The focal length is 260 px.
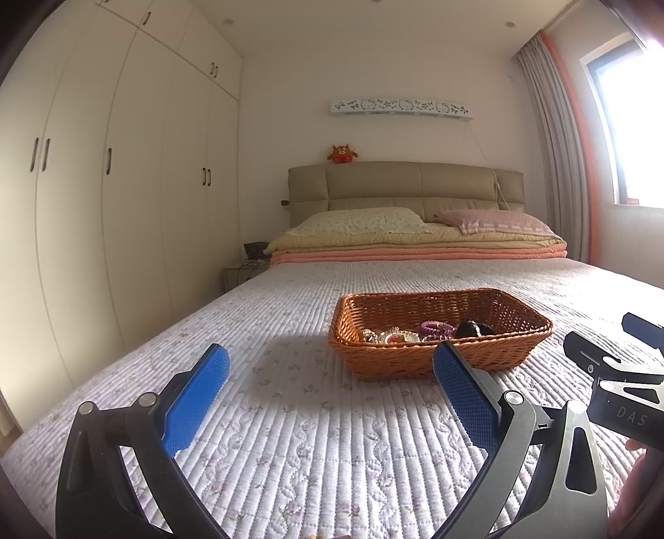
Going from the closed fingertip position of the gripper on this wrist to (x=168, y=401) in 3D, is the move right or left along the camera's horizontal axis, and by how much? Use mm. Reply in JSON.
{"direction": "left", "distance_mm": 56}

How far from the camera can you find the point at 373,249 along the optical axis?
1.20 m

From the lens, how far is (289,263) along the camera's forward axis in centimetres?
120.1

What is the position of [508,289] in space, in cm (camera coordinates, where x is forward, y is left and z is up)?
(59.3, -49.3, -4.2)

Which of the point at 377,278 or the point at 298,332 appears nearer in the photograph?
the point at 298,332

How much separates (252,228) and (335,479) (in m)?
2.07

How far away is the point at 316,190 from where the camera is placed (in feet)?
5.74

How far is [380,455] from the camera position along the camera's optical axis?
17.1 cm

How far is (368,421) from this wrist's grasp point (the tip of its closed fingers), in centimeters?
14.0

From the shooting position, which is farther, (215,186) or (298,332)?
(215,186)

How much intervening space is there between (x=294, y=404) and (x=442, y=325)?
233mm

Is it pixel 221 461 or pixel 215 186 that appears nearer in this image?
pixel 221 461

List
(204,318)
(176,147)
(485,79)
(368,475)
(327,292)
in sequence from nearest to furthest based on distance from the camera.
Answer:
(368,475), (204,318), (327,292), (176,147), (485,79)

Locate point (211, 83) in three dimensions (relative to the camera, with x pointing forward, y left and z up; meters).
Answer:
(1.363, 0.912, 1.442)

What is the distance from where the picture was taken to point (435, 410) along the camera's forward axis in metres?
0.21

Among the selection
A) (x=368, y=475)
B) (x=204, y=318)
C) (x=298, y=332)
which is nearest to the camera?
(x=368, y=475)

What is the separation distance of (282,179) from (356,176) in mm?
615

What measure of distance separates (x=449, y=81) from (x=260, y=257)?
88.68 inches

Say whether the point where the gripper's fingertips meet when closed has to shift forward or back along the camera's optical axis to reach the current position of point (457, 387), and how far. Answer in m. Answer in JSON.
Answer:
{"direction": "back", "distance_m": 0.046}

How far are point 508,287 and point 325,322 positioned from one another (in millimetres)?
543

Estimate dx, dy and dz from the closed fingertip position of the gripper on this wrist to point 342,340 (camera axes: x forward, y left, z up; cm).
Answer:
(13.0, -1.1, -3.4)

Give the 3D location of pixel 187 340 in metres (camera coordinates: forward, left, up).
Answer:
(0.391, 0.257, -0.117)

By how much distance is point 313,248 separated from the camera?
4.033ft

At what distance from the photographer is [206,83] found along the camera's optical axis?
1.31 m

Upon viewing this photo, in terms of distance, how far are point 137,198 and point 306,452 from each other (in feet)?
4.29

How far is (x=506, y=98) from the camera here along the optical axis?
4.954 ft

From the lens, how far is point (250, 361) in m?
0.33
